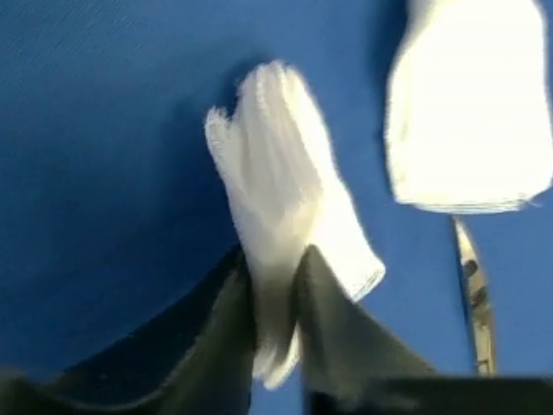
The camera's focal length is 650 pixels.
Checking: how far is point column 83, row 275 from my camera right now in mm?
141 mm.
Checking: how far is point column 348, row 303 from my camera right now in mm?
105 mm.
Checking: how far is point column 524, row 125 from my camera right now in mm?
177 mm.
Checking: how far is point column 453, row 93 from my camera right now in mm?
164 mm.
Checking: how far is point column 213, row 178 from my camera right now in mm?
152 mm.
